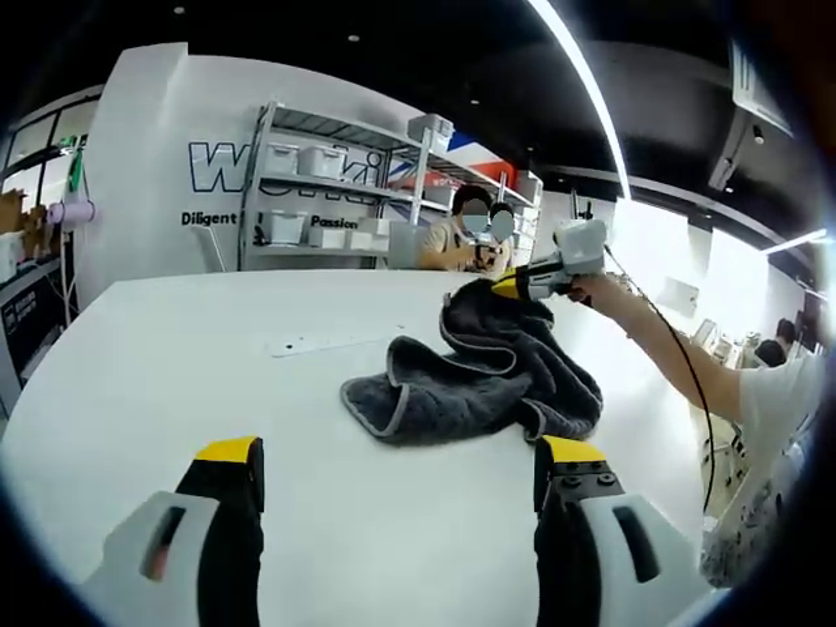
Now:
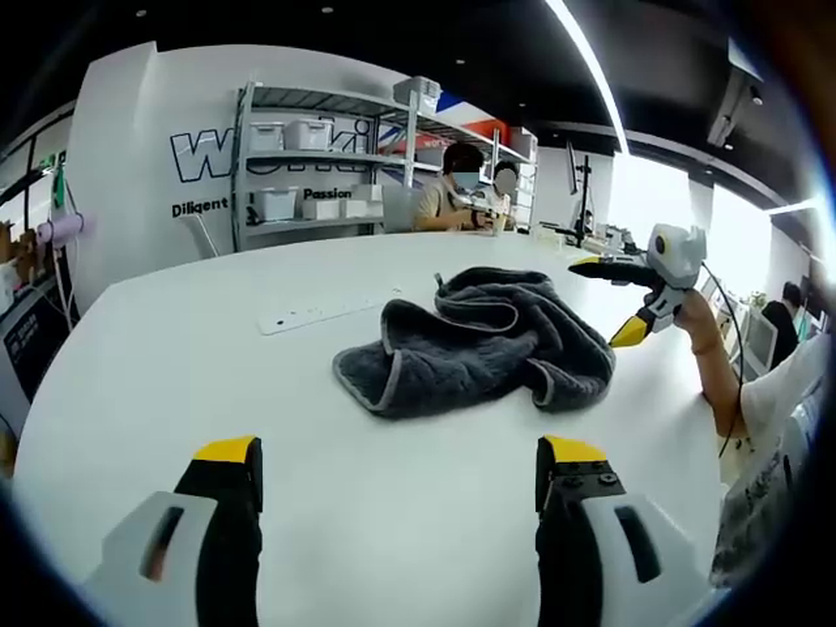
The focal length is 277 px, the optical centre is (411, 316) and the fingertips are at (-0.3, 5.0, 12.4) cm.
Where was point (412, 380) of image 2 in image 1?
[417, 410]
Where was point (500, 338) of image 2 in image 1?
[498, 379]
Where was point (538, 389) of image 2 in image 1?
[530, 427]
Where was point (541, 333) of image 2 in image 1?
[536, 376]
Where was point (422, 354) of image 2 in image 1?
[426, 388]
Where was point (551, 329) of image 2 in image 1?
[546, 374]
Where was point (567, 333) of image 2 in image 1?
[561, 378]
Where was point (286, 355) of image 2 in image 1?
[294, 379]
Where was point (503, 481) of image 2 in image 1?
[498, 505]
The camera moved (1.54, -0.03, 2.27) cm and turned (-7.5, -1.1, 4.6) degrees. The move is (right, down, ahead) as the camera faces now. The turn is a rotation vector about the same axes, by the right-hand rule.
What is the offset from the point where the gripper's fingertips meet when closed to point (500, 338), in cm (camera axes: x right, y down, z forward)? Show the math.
Match in image 1: (498, 379)
Lens distortion: small
Without the rotation = (498, 379) rotated by (7.5, 1.1, -4.6) degrees = (505, 335)
Parallax in x = 505 - 500 = 5 px, too small to triangulate
Depth ≈ 31.4 cm
Right of the camera ≈ 10.6 cm
Down from the camera ≈ 2.7 cm
Offset = (right, down, depth) - fingertips = (10.6, 2.7, 31.4) - (-0.3, 5.0, 12.4) = (10.9, -2.3, 19.0) cm
If I closed now, would that point be between the fingertips? no
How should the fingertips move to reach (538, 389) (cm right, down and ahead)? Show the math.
Match in image 1: (530, 427)
Lens distortion: too large to triangulate
Depth ≈ 25.6 cm
Right of the camera ≈ 13.1 cm
Down from the camera ≈ 7.6 cm
Offset = (right, down, depth) - fingertips = (13.1, 7.6, 25.6) - (-0.3, 5.0, 12.4) = (13.4, 2.6, 13.2) cm
If I closed now, would that point be between the fingertips? no
